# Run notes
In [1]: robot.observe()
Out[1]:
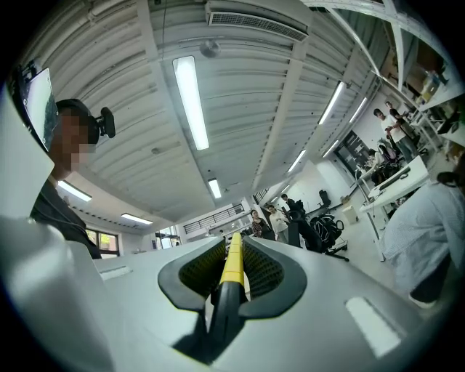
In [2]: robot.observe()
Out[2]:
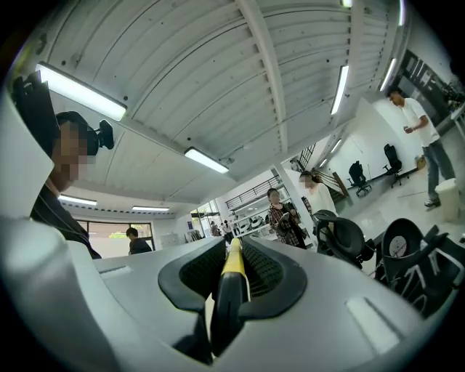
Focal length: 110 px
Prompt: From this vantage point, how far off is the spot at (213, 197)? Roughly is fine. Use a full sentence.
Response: The estimated depth of the spot at (213, 197) from the camera is 4.4 m.

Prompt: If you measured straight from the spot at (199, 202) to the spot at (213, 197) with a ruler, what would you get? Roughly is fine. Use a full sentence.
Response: The direct distance between the spot at (199, 202) and the spot at (213, 197) works out to 0.7 m.

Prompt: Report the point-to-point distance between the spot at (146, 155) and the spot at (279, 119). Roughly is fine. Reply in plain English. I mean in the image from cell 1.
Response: Straight-line distance, the spot at (146, 155) to the spot at (279, 119): 2.7 m.

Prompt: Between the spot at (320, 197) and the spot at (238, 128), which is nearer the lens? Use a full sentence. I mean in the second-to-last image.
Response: From the camera's viewpoint, the closer of the spot at (238, 128) and the spot at (320, 197) is the spot at (238, 128).

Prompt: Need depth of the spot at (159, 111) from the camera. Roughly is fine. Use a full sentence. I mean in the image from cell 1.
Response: The estimated depth of the spot at (159, 111) from the camera is 1.2 m.

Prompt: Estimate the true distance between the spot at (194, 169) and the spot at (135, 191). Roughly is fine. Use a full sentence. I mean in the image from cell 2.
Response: The actual distance between the spot at (194, 169) and the spot at (135, 191) is close to 1.8 m.

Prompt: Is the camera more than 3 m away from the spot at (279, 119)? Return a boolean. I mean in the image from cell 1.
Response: False

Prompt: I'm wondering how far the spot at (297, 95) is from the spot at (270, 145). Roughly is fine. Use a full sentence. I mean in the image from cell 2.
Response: From the spot at (270, 145) to the spot at (297, 95) it is 1.4 m.

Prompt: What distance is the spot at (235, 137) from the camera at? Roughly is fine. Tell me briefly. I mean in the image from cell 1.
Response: The spot at (235, 137) sits 2.2 m from the camera.

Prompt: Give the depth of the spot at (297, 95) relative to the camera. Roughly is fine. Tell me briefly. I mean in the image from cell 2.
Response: The camera depth at the spot at (297, 95) is 1.6 m.

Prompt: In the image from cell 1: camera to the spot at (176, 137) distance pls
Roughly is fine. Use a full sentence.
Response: Along the camera's viewing axis, the spot at (176, 137) is 1.6 m out.

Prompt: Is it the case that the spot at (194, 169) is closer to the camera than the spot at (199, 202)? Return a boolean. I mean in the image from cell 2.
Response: True

